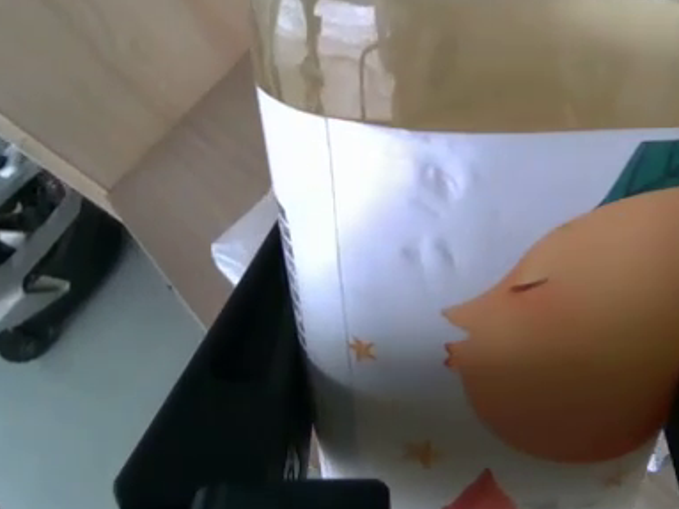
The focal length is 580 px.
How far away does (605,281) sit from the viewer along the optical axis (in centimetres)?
6.4

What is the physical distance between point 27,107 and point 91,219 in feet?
3.849

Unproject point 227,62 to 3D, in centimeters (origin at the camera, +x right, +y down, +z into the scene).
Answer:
(-14.4, -25.3, 78.0)

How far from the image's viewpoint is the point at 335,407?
0.087 metres

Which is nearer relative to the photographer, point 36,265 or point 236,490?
point 236,490

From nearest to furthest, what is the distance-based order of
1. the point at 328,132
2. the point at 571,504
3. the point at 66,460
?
the point at 328,132 < the point at 571,504 < the point at 66,460

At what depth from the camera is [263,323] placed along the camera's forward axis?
0.305 ft

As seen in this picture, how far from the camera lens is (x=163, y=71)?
74.6 cm

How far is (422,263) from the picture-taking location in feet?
0.220

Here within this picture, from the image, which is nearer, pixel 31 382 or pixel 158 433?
pixel 158 433

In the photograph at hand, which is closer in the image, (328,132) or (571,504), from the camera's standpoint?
(328,132)

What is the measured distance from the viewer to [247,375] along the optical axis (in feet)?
0.281

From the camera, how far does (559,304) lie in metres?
0.066

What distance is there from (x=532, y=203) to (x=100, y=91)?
2.453 feet

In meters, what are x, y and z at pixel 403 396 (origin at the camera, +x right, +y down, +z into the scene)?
(0.009, 0.019, 0.079)

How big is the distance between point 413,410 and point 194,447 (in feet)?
0.093

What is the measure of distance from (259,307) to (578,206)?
54mm

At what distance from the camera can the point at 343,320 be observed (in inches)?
3.01

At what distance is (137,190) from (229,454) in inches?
28.65

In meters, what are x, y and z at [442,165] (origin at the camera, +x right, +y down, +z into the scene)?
(0.011, -0.009, 0.060)

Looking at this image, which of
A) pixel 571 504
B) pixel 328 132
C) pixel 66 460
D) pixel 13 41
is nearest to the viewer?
pixel 328 132

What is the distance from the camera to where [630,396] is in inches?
2.98

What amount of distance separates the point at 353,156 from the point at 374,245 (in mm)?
11
